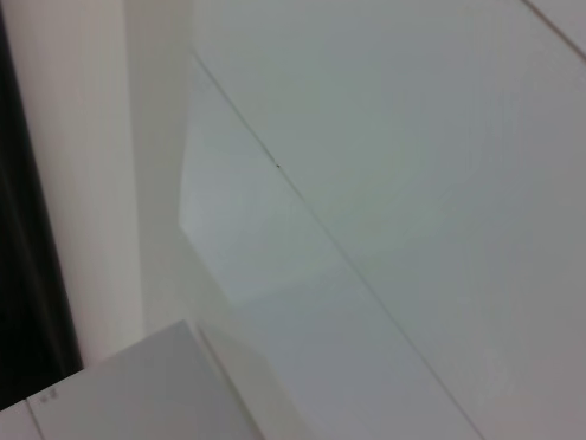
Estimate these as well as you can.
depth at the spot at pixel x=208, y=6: 0.667 m
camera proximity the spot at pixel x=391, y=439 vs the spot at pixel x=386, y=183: The spot at pixel x=386, y=183
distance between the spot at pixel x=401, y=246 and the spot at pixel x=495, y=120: 0.159 m
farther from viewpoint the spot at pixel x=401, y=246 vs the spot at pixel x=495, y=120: The spot at pixel x=401, y=246
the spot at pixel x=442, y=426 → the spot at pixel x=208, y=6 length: 0.428 m
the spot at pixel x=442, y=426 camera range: 0.605 m
